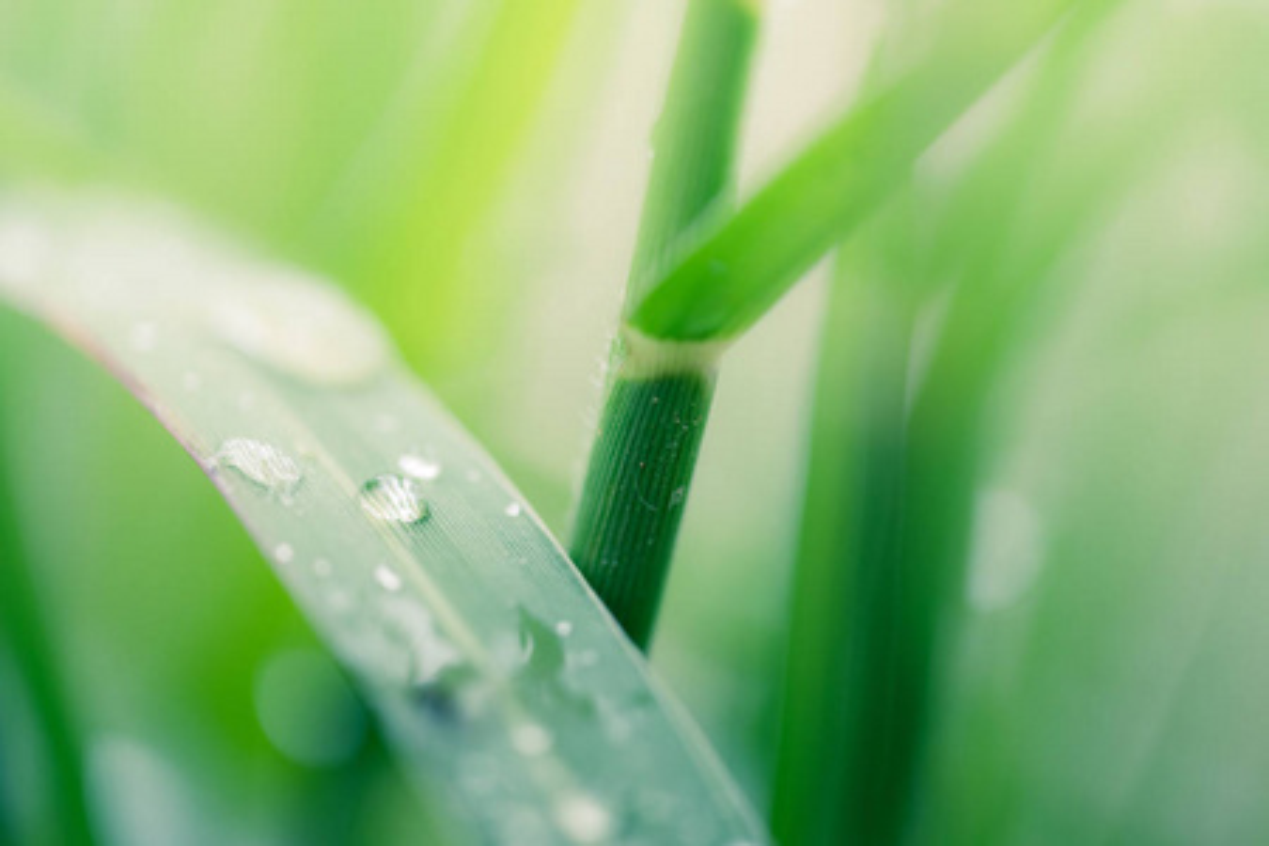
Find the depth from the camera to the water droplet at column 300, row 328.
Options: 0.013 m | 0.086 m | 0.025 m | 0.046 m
0.086 m
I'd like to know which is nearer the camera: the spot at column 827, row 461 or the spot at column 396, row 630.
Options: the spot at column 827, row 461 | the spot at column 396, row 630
the spot at column 396, row 630
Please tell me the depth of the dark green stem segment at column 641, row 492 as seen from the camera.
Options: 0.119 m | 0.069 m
0.069 m
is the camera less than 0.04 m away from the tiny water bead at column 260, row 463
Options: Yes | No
No
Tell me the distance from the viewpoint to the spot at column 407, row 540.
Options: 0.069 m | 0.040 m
0.069 m
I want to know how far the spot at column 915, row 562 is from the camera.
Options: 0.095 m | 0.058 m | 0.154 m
0.095 m
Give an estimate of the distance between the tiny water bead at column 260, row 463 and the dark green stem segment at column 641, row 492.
0.018 m.
